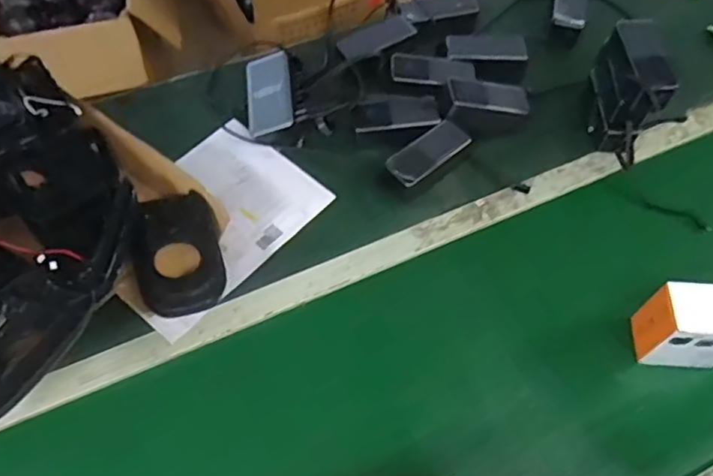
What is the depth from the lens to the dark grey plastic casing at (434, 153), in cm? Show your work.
Opposite edges: (394, 177), (463, 130)
True size across the line of sight ~ 11.7 cm
Apparent size = sqrt((463 - 394)**2 + (177 - 130)**2) = 83 px
Focal length ~ 590 px
Distance from the camera = focal length * true size / apparent size = 590 * 11.7 / 83 = 83.2 cm
